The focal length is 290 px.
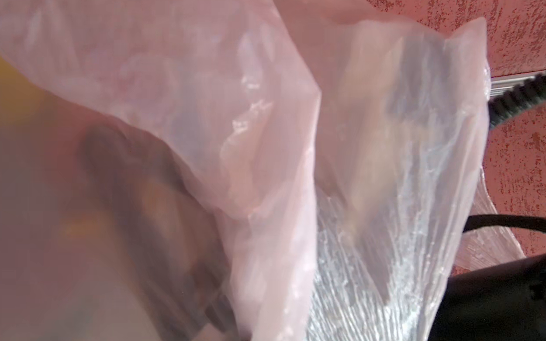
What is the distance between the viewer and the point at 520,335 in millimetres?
107

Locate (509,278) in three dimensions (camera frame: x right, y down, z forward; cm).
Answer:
(8.7, 3.8, 11.4)

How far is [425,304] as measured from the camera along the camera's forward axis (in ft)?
0.31

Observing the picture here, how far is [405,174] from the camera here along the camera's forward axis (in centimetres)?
9.4

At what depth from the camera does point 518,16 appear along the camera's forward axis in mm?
641

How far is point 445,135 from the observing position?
0.301ft

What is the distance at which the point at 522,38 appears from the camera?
0.69 m

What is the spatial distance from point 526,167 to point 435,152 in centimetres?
88.0

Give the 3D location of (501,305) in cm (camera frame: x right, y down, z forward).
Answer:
(8.3, 4.7, 11.2)

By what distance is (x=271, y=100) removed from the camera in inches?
2.58

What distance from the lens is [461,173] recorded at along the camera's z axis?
0.306 feet

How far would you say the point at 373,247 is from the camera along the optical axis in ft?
0.31

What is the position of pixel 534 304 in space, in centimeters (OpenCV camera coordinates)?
(8.9, 4.3, 10.5)
